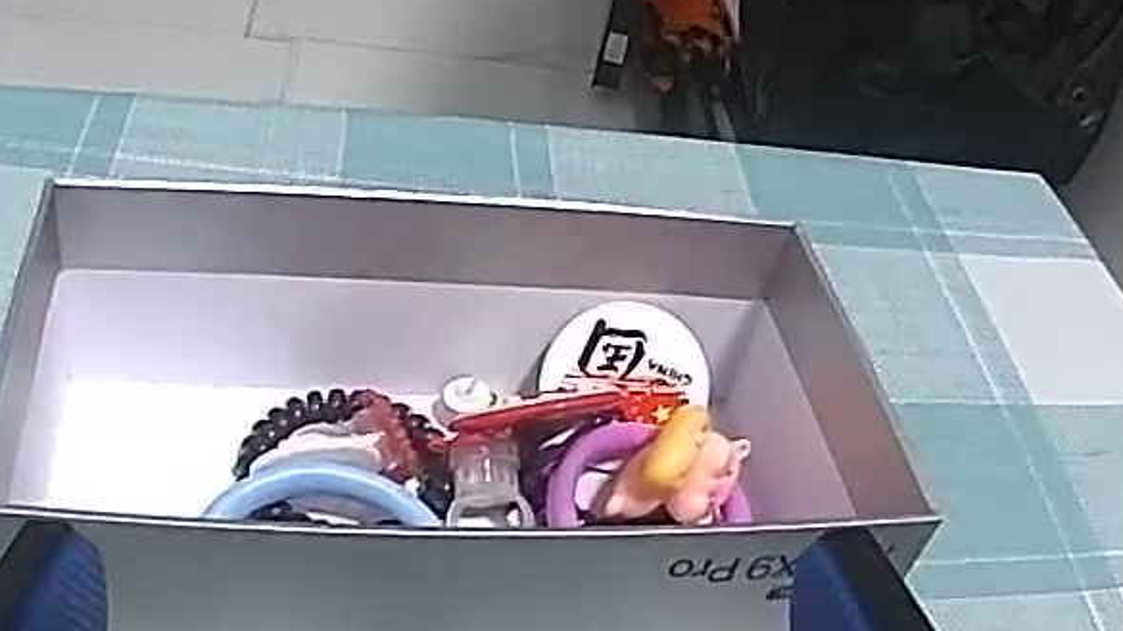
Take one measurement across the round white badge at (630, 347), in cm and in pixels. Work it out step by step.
Real size: about 3.9 cm
Edges: (552, 342), (705, 353)
Size in the image = sqrt((705 - 552)^2 + (353 - 342)^2) = 153 px
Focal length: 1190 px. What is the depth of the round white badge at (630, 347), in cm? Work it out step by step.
Distance from the camera = focal length * real size / size in the image = 1190 * 3.9 / 153 = 30.3 cm
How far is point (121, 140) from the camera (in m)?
0.375
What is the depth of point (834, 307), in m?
0.260
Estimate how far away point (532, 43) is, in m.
1.330
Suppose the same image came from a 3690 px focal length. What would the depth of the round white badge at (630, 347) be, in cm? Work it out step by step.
Distance from the camera = focal length * real size / size in the image = 3690 * 3.9 / 153 = 94.1 cm
